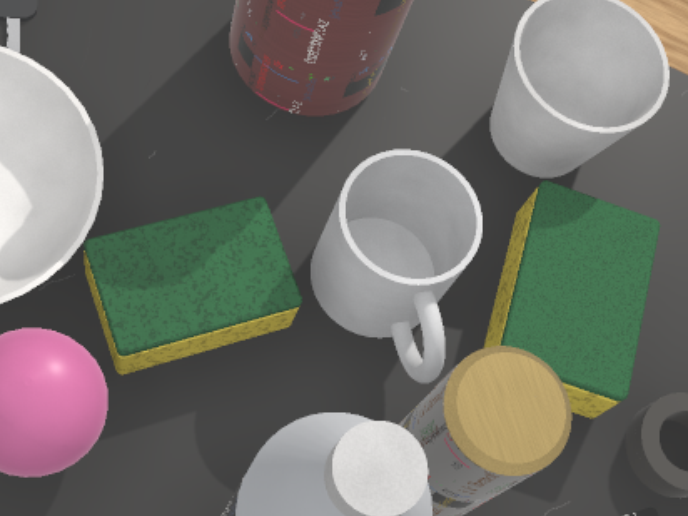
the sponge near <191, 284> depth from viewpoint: 543 mm
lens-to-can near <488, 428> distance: 441 mm
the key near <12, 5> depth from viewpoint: 618 mm
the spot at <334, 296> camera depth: 569 mm
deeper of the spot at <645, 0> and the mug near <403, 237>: The spot at <645, 0>
